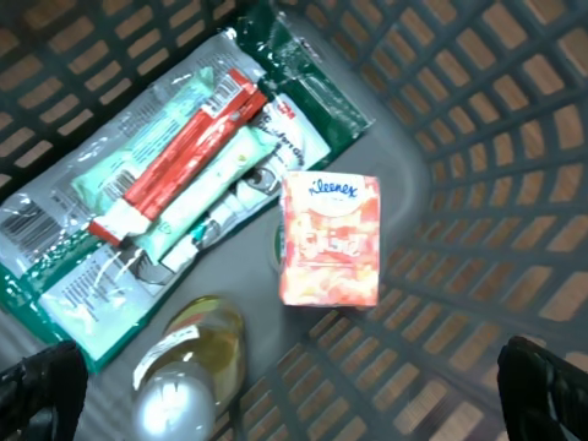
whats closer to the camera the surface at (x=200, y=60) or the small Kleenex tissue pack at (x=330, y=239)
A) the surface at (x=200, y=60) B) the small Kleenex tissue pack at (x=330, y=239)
B
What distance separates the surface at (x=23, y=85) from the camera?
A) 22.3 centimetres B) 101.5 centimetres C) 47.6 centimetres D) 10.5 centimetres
A
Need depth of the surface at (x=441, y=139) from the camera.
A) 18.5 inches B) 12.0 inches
B
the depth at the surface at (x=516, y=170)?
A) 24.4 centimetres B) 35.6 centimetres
A
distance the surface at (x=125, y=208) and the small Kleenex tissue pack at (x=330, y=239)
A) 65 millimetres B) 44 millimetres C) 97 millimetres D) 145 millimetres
D
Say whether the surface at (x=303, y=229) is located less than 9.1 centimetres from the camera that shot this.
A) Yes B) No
B
